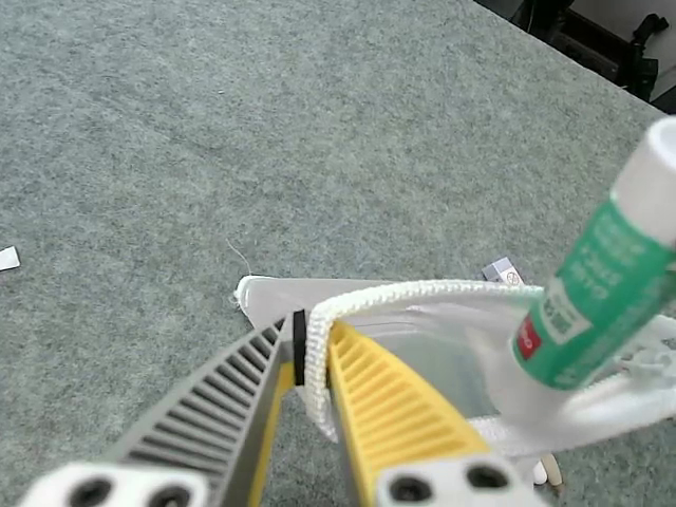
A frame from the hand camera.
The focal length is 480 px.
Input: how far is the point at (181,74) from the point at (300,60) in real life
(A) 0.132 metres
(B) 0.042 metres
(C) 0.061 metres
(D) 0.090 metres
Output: D
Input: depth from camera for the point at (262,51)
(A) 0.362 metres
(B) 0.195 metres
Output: A
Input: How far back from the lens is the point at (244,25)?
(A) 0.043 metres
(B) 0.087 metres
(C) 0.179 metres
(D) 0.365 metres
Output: D
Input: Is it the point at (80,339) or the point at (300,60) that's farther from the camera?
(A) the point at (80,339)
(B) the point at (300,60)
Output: B
